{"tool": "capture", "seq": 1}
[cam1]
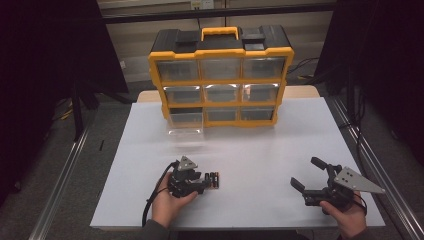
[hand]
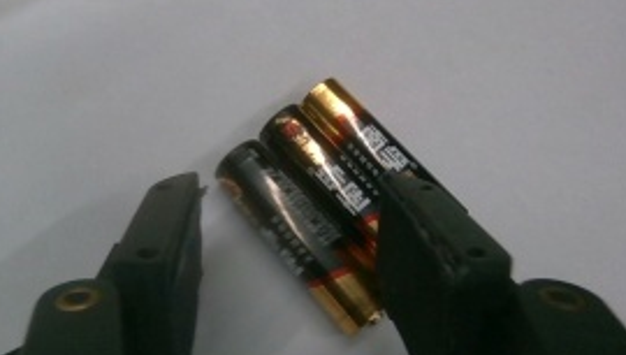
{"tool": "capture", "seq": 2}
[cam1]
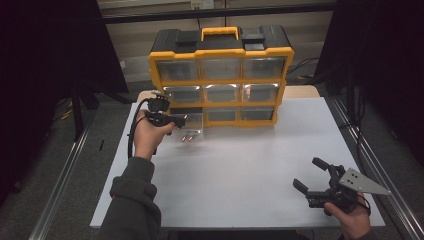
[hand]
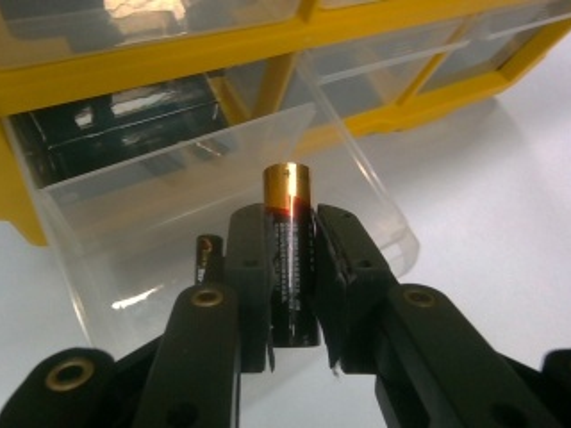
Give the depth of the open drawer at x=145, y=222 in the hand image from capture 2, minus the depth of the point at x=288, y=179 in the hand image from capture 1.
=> 9.5 cm
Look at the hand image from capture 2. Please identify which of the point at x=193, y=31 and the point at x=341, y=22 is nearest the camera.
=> the point at x=193, y=31
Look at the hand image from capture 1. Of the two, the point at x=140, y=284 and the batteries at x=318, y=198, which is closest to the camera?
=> the point at x=140, y=284
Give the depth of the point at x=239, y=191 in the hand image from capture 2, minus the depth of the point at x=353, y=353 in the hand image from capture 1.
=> 12.1 cm
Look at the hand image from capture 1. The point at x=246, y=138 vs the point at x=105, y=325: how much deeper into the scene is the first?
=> about 7.9 cm
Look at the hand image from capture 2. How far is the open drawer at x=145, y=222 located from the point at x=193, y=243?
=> about 3.1 cm
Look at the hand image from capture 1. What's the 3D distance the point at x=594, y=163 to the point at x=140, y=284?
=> about 15.0 cm
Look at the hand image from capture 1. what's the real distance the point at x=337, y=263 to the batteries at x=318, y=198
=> about 1.7 cm
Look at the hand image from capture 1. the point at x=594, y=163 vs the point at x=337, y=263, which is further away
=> the point at x=594, y=163
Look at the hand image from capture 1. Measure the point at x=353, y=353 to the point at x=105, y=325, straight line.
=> about 7.4 cm
